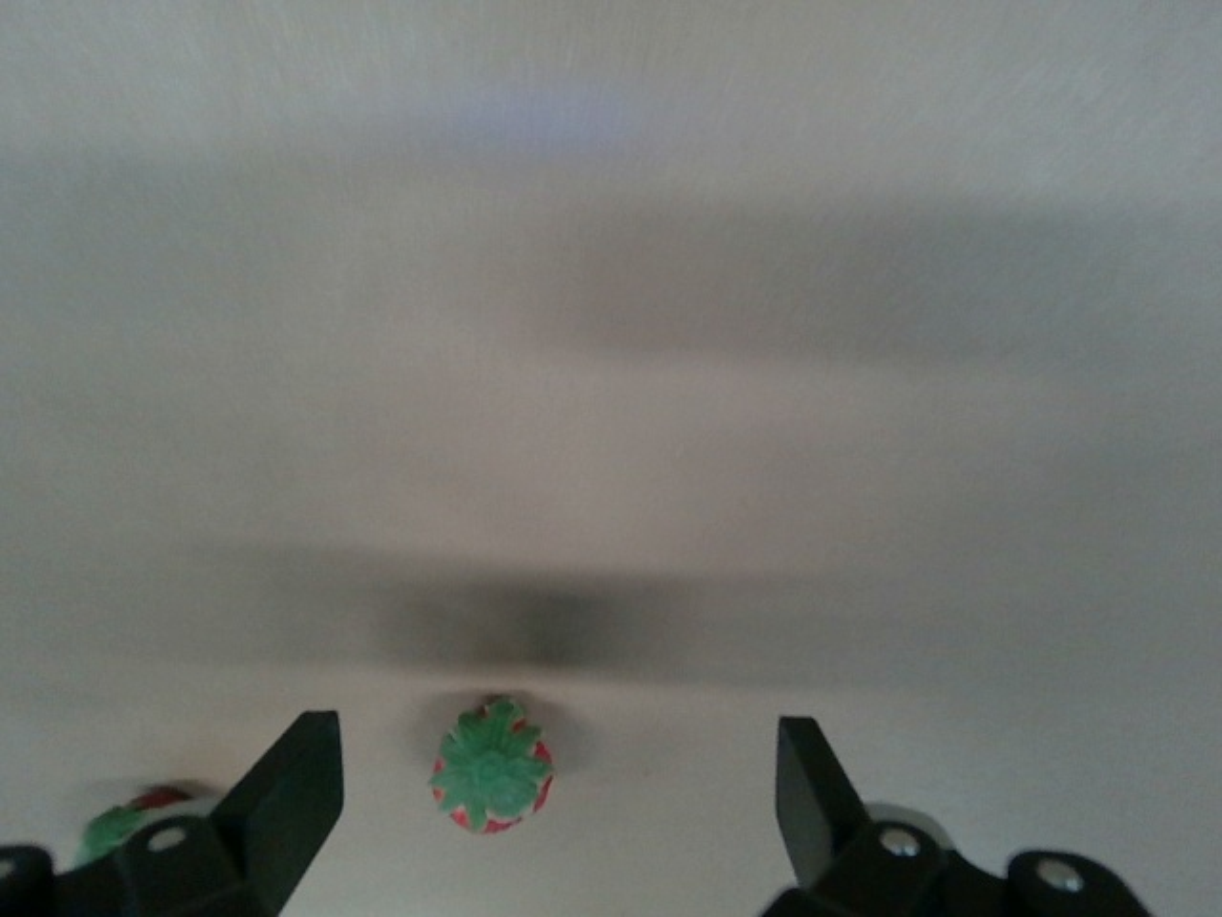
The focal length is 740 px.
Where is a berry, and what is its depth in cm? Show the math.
Pixel: (495, 768)
Edge pixels: (442, 809), (541, 728)
Size in the image = √((541 − 442)² + (809 − 728)²) = 128 px
Real size ≈ 3.2 cm
Depth = focal length × real size ÷ size in the image = 740 × 3.2 ÷ 128 = 18.5 cm
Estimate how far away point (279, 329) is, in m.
0.162
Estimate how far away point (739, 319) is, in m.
0.163
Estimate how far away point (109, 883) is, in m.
0.099
